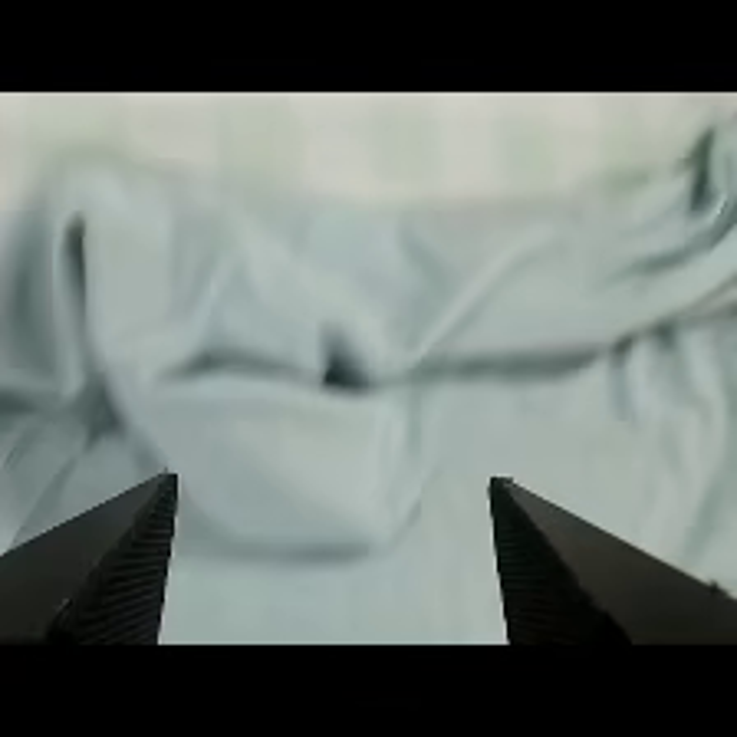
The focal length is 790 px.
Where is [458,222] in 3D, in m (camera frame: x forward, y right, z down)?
(0.399, 0.058, -0.080)

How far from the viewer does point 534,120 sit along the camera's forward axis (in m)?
0.423

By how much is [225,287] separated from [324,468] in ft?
0.303

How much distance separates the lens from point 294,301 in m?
0.356

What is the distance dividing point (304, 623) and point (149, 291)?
16.0 centimetres

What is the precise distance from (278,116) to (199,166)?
0.150 feet

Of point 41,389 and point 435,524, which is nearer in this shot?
point 41,389

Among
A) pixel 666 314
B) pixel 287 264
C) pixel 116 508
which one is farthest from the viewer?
pixel 666 314

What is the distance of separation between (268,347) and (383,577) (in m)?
0.122

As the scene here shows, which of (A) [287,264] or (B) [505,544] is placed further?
(A) [287,264]

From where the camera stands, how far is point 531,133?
422 millimetres

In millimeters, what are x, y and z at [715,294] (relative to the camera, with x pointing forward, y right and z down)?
(488, 230, -54)

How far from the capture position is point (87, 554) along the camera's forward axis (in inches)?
3.59

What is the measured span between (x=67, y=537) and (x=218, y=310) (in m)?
0.249

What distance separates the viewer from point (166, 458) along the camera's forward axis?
1.067 ft

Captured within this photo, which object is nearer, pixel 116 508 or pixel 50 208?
pixel 116 508

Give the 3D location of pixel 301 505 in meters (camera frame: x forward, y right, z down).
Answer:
(0.353, -0.019, 0.055)

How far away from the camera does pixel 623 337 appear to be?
451 mm

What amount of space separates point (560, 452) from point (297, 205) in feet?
0.640

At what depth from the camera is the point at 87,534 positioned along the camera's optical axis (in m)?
0.097

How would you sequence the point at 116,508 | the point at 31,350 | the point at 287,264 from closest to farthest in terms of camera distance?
the point at 116,508 → the point at 31,350 → the point at 287,264

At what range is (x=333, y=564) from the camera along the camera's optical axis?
36.0 cm

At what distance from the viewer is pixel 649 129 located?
1.524 ft
